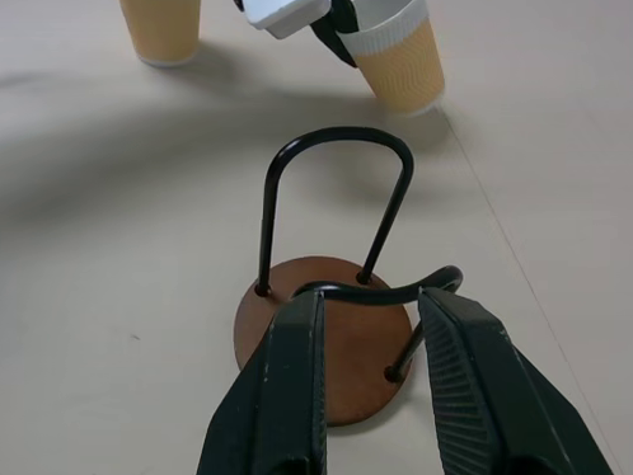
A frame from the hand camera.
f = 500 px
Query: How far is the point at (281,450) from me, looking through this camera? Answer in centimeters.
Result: 6.0 centimeters or so.
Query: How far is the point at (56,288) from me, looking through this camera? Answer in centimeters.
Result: 30.1 centimeters or so.
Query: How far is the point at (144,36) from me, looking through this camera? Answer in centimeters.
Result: 40.8 centimeters or so.
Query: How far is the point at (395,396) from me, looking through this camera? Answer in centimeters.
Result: 28.7 centimeters or so.
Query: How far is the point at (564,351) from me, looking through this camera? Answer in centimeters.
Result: 32.3 centimeters or so.
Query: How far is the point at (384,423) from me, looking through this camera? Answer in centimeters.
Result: 27.8 centimeters or so.
